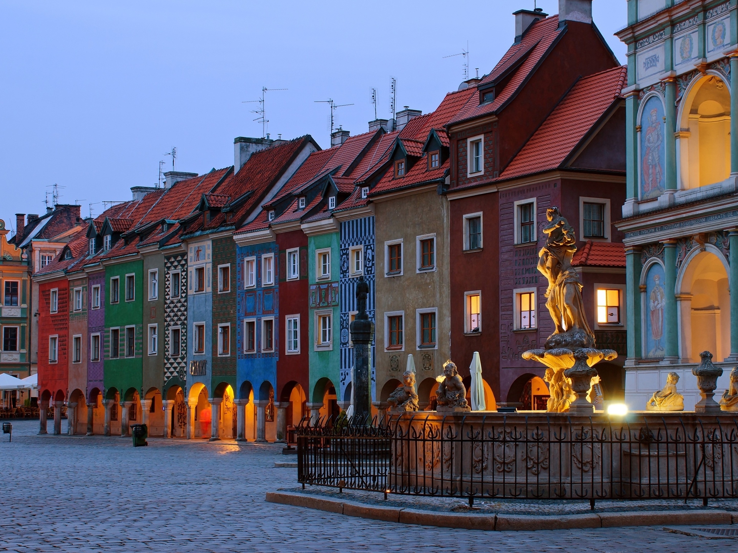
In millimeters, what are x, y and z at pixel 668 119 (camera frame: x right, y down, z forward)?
(7789, -4088, 31877)

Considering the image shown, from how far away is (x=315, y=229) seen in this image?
156 ft

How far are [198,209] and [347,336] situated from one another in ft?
48.0

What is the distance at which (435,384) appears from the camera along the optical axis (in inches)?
1626

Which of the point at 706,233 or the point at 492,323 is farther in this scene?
the point at 492,323

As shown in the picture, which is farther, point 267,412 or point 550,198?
point 267,412

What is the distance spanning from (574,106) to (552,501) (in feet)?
82.4

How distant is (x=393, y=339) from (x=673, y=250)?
14.0 m

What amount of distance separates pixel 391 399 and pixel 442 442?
22.9 ft

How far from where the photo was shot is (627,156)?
110ft

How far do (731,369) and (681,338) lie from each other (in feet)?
8.08

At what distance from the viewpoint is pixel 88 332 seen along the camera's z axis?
2563 inches

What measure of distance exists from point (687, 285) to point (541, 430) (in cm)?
1586

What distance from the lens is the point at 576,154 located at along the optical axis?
3686 centimetres

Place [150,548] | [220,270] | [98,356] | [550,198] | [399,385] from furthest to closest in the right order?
[98,356]
[220,270]
[399,385]
[550,198]
[150,548]

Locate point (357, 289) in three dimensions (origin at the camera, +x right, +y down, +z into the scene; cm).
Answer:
(-29, 33, 3044)

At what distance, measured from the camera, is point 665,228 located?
3171 cm

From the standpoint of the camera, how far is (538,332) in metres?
36.8

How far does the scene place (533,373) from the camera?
36683mm

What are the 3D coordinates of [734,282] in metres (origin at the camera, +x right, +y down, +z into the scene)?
(8.74, 0.14, 29.21)

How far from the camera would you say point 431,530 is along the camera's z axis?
14212mm

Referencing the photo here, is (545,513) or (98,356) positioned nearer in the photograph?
(545,513)

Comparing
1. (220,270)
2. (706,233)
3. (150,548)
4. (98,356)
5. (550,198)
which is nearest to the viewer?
(150,548)
